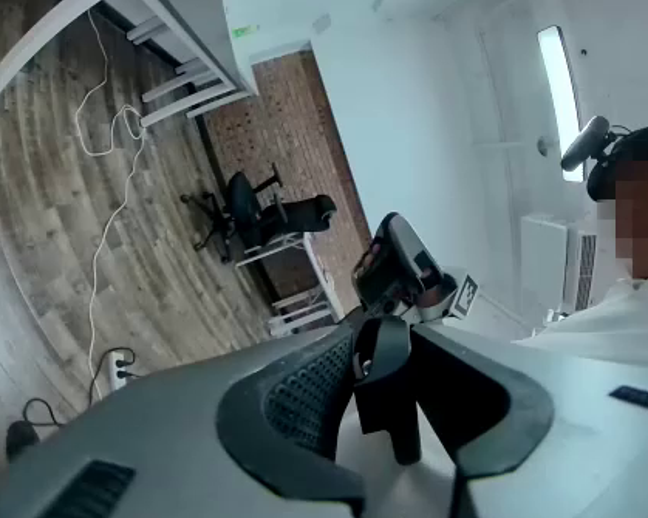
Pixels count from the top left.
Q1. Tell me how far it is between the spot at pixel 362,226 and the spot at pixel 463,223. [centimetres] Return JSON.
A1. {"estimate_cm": 139.2}

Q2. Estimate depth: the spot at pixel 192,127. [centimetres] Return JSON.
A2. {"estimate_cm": 211.5}

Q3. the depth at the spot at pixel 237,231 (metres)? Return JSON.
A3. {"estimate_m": 2.125}

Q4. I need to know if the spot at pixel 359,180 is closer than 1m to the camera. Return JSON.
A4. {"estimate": false}

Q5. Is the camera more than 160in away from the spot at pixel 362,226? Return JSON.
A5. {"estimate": false}

